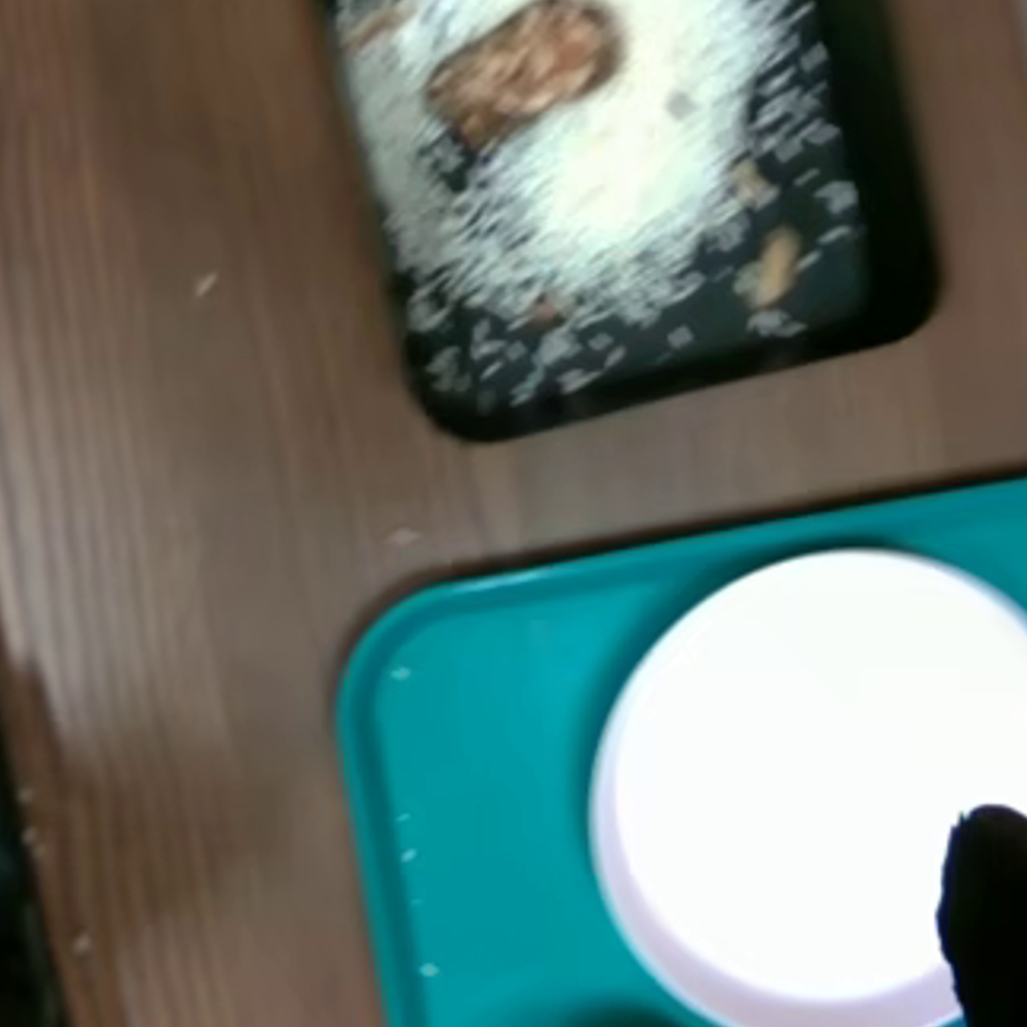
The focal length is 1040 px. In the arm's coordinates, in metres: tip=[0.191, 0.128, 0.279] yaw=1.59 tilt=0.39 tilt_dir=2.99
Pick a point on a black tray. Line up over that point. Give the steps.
Black tray: pixel (856, 303)
Spot straight below the gripper: (394, 521)
Offset right in the image: about 0.171 m
Offset up in the image: about 0.083 m
Image right, in the arm's axes = (cos(yaw), sin(yaw)) = (cos(1.59), sin(1.59)) = (-0.019, 1.000)
Image up, in the arm's axes = (-sin(yaw), cos(yaw)) = (-1.000, -0.019)
Move = offset right * image right + offset up * image up = 0.171 * (-0.019, 1.000) + 0.083 * (-1.000, -0.019) = (-0.086, 0.169) m
Goal = tip + move = (0.191, 0.128) + (-0.086, 0.169) = (0.105, 0.297) m
Distance to move = sqrt((-0.086)^2 + 0.169^2) = 0.190 m
Lined up before moving (within 0.02 m)? 0.190 >= 0.02, so no
